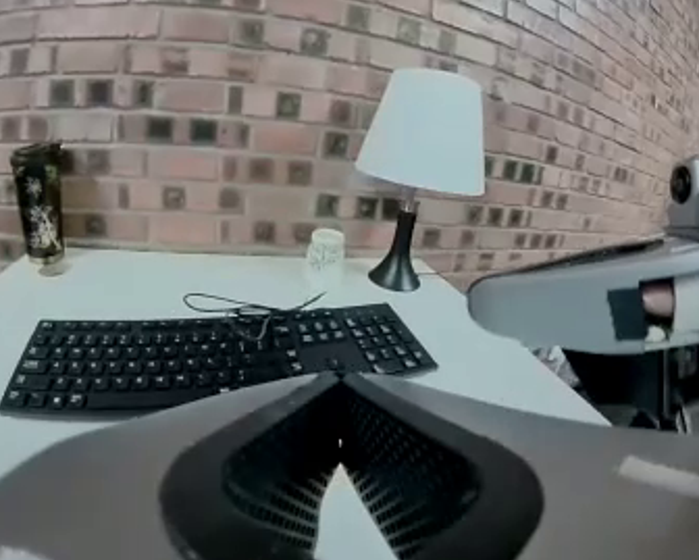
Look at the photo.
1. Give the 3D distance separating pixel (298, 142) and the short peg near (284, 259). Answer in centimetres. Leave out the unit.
Not in frame
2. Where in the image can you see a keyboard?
(219, 354)
